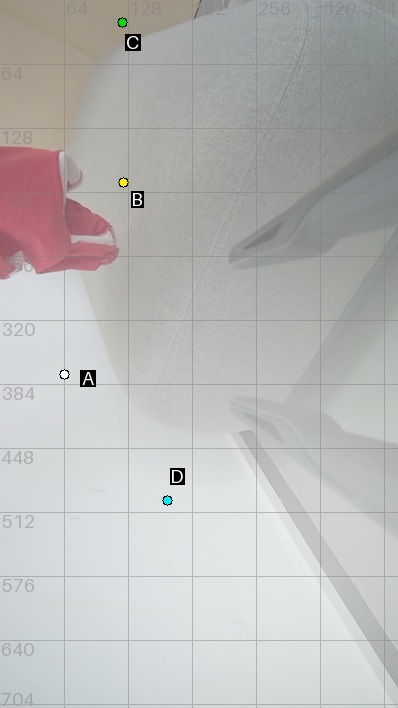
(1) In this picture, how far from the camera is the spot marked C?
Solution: About 1.094 metres.
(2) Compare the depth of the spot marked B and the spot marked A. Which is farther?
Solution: The spot marked A.
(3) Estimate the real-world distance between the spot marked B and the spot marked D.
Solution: About 0.497 metres.
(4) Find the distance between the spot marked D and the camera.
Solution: About 0.519 metres.
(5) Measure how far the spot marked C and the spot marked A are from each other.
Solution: About 1.342 metres.
